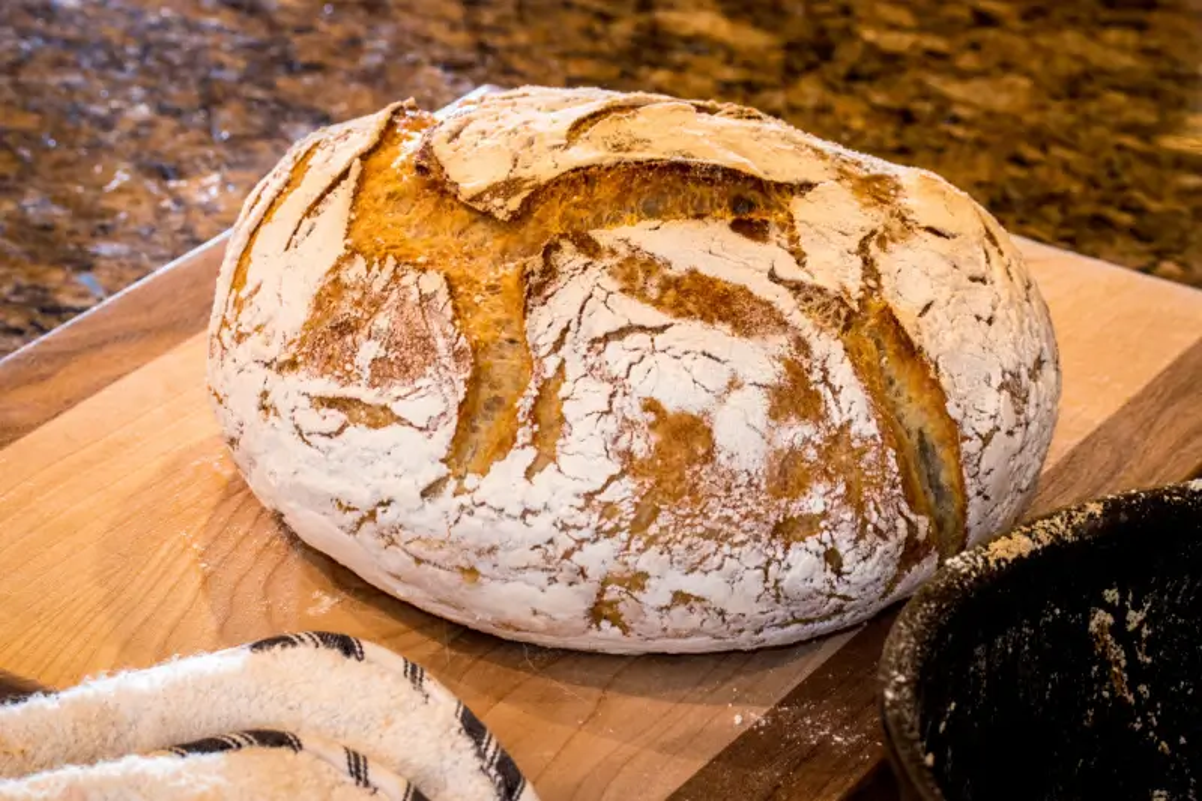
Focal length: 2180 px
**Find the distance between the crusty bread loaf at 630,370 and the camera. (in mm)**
605

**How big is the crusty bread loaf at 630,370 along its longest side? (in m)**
0.24

